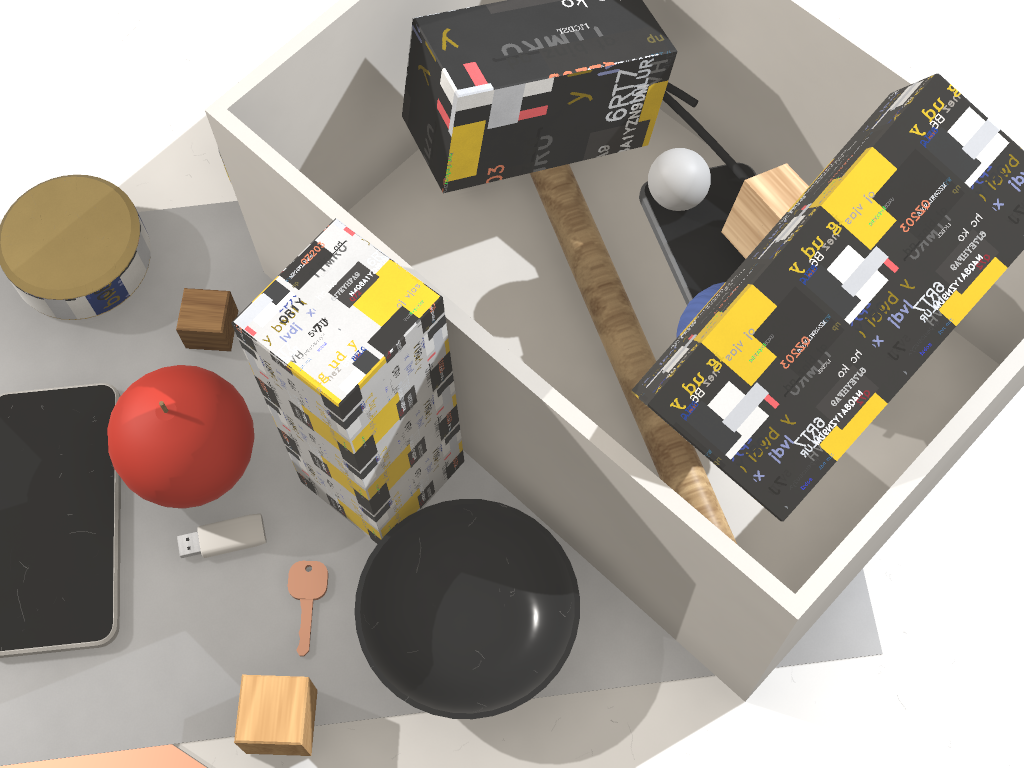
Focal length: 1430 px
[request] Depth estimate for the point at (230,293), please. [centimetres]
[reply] 83.9 cm.
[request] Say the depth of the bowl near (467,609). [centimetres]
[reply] 78.0 cm.
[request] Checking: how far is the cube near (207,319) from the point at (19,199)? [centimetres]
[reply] 14.1 cm.
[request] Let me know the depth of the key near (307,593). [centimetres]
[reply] 78.6 cm.
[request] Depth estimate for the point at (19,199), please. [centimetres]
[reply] 85.6 cm.
